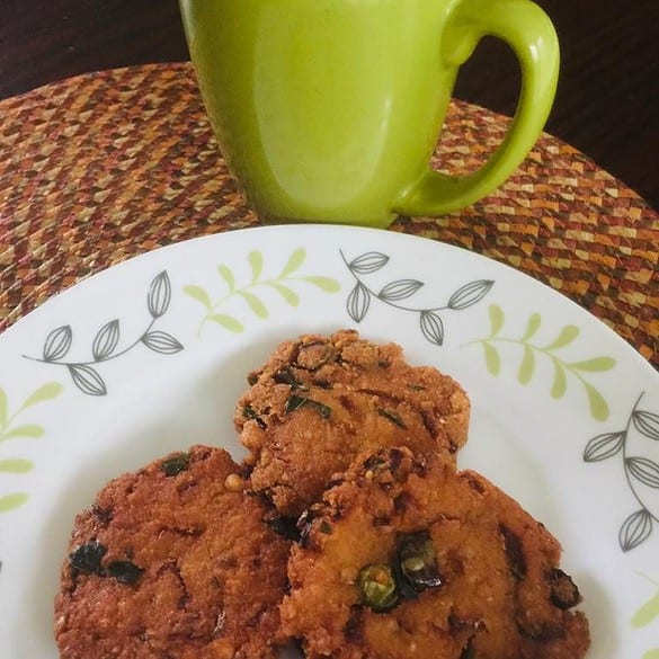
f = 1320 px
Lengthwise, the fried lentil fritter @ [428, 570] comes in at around 7.5 centimetres.
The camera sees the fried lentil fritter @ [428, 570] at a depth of 34.0 centimetres.
